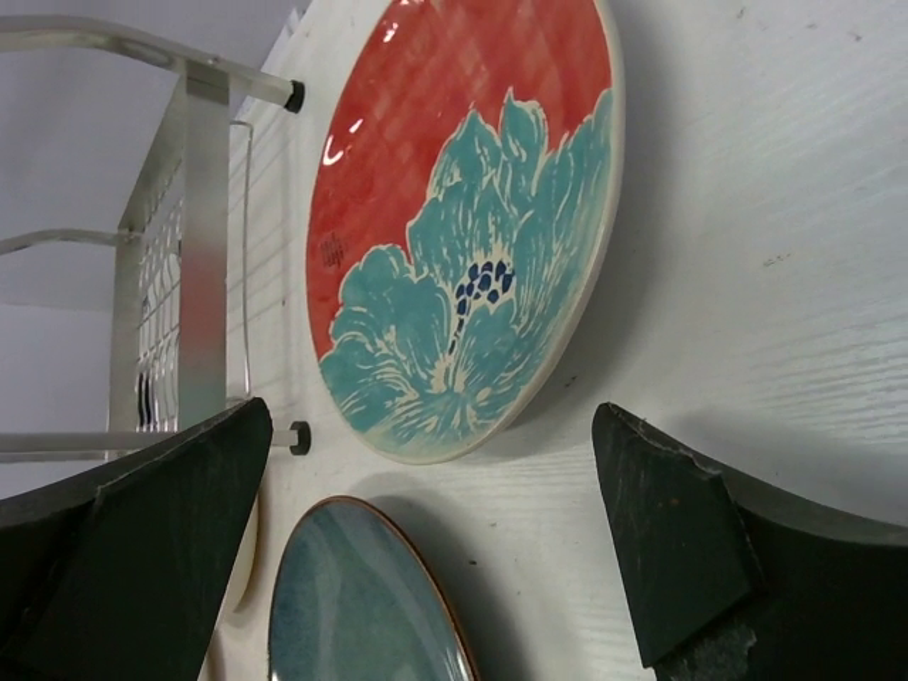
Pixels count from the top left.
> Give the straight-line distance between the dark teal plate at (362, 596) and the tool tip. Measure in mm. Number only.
181
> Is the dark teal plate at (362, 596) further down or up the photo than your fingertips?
down
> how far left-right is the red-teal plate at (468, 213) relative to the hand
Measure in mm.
right: 12
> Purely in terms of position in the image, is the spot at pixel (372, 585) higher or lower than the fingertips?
lower
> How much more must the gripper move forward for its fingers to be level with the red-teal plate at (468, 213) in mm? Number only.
111
